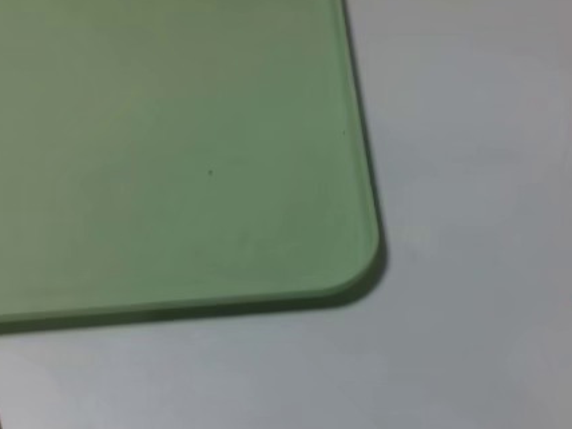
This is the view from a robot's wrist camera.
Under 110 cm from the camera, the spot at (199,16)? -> Yes
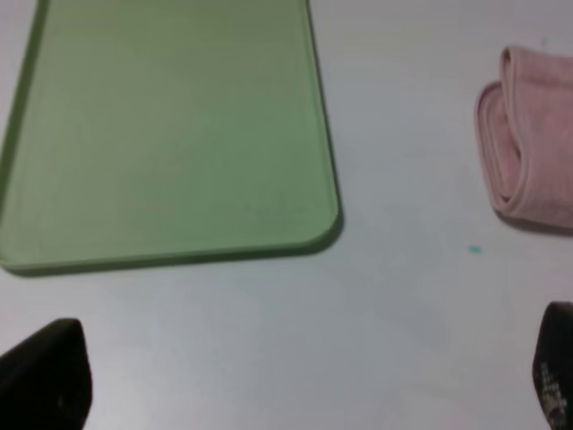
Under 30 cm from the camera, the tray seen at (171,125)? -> No
